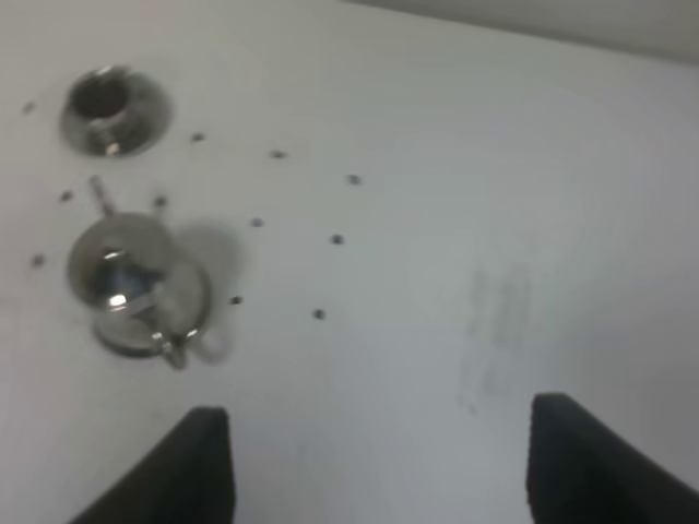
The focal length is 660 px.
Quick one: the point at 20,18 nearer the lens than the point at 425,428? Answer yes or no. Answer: No
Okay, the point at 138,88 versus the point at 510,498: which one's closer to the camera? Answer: The point at 510,498
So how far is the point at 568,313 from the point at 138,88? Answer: 43.2 cm
